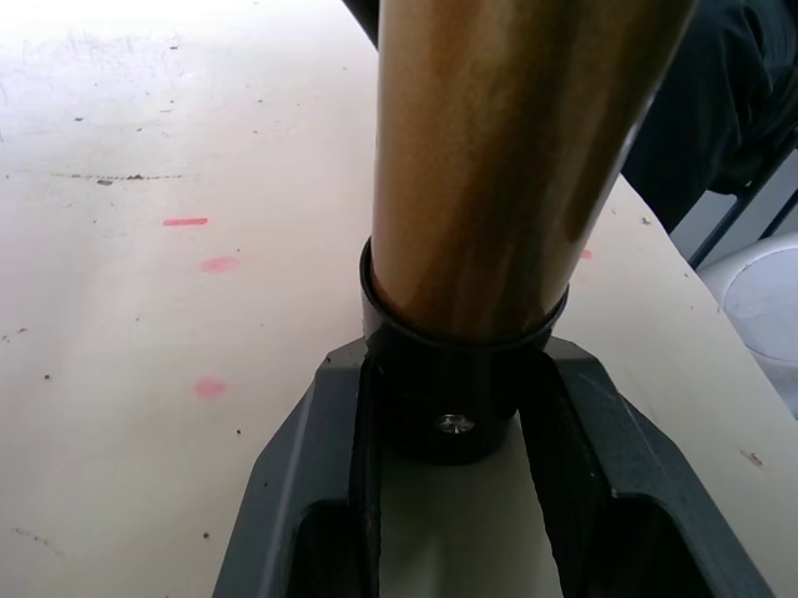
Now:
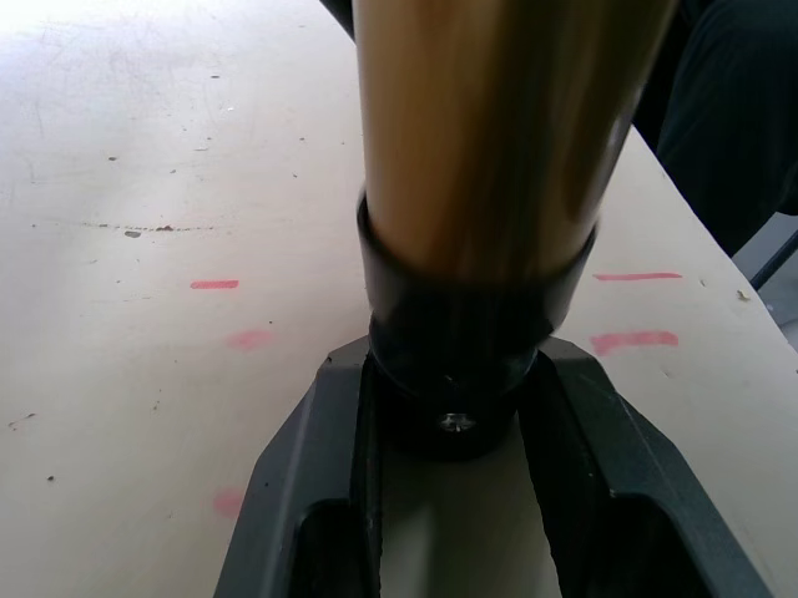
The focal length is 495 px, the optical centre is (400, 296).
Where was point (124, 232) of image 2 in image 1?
[96, 181]
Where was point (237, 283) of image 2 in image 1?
[206, 220]
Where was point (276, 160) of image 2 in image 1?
[236, 119]
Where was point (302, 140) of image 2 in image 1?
[260, 102]
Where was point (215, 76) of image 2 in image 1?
[173, 47]
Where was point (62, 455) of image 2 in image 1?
[55, 359]
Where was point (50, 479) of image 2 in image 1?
[46, 378]
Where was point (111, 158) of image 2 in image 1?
[77, 119]
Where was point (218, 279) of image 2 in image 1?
[189, 217]
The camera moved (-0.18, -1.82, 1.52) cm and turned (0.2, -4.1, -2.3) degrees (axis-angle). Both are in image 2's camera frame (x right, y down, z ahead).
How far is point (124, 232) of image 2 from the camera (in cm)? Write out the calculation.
Match in image 1: (96, 181)
Lens distortion: small
Corrected for the turn = (96, 181) rotated by (-0.2, 4.1, 2.3) degrees = (148, 176)
Disparity in y = 176 - 232 = -56 px
Pixels from centre = 176 - 296 = -120 px
Depth = (focal length * move down - pixels from centre * move ahead) / disparity = (495 * (-1.82) - (-120) * 1.52) / (-56) = (-900.9 - (-182.4)) / (-56) = -718.5 / (-56) = 12.8 cm
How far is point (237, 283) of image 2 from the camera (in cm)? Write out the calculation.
Match in image 1: (206, 220)
Lens distortion: small
Corrected for the turn = (206, 220) rotated by (-0.2, 4.1, 2.3) degrees = (249, 217)
Disparity in y = 217 - 283 = -66 px
Pixels from centre = 217 - 296 = -79 px
Depth = (focal length * move down - pixels from centre * move ahead) / disparity = (495 * (-1.82) - (-79) * 1.52) / (-66) = (-900.9 - (-120.08)) / (-66) = -780.82 / (-66) = 11.8 cm
